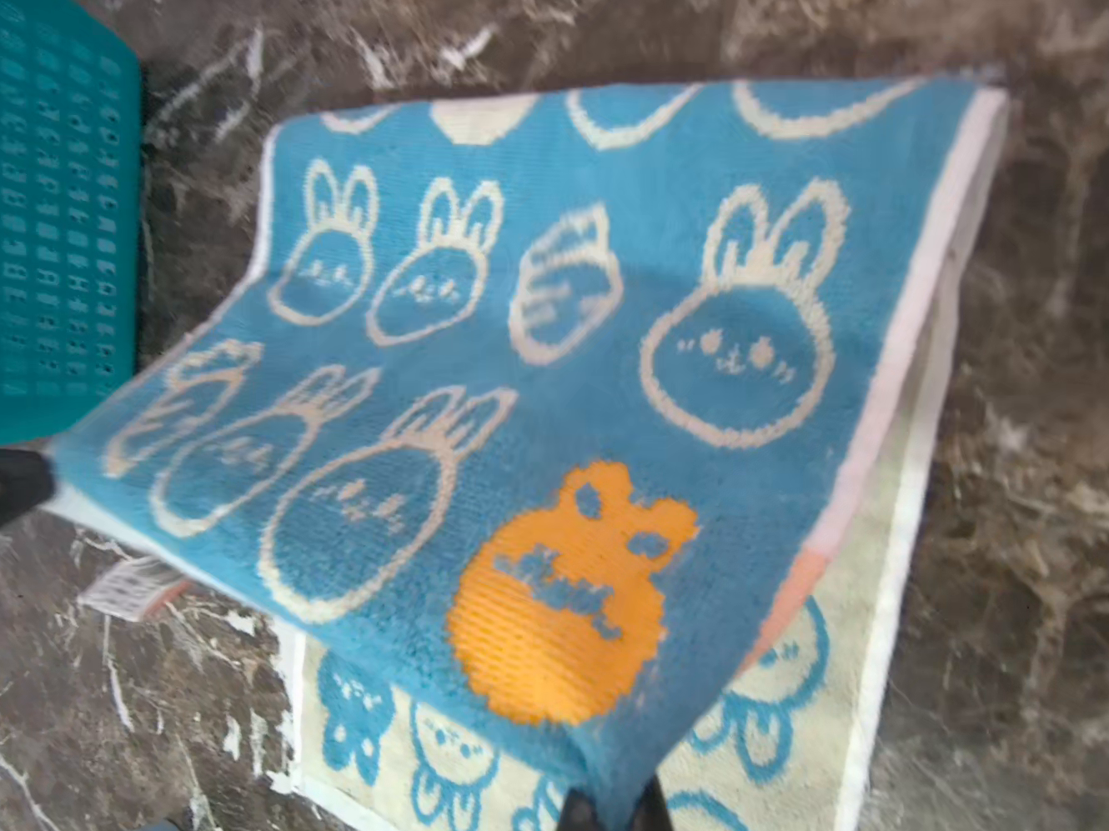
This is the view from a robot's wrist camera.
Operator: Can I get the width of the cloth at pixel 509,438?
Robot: I'd say 172 millimetres.
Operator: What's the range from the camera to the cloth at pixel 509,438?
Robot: That's 153 millimetres.
